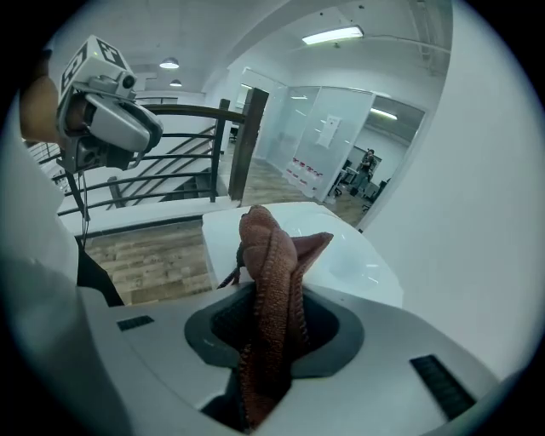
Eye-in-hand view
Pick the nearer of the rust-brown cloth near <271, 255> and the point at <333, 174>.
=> The rust-brown cloth near <271, 255>
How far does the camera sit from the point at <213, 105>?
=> About 2.5 m
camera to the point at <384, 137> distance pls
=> About 3.4 m
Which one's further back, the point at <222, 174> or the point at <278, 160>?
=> The point at <278, 160>
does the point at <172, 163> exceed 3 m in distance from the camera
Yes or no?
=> No
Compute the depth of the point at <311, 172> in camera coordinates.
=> About 2.5 m
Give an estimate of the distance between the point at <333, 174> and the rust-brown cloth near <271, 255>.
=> About 2.7 m
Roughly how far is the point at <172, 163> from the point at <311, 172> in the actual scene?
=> About 2.7 m
